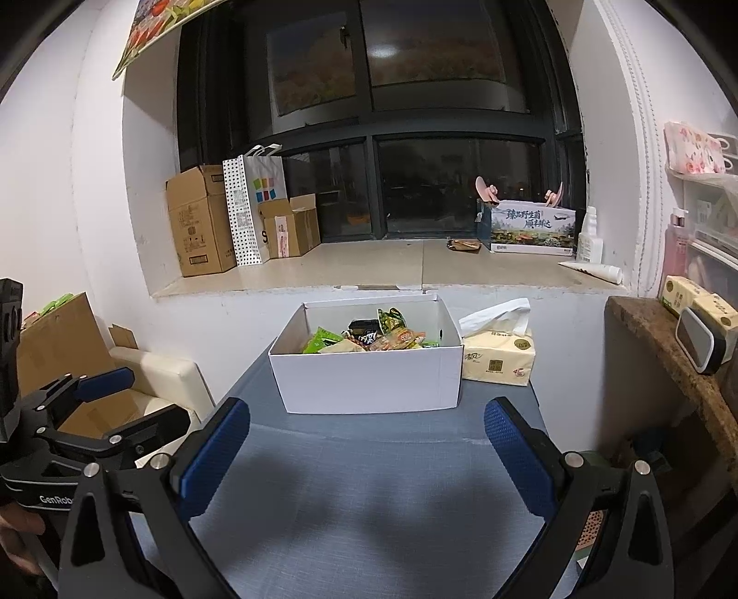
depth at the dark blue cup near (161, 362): No dark blue cup in this image
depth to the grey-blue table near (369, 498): 11.9 inches
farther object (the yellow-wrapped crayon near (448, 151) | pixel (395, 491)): Not in the image
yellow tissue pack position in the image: (498, 360)
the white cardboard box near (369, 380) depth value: 16.2 inches
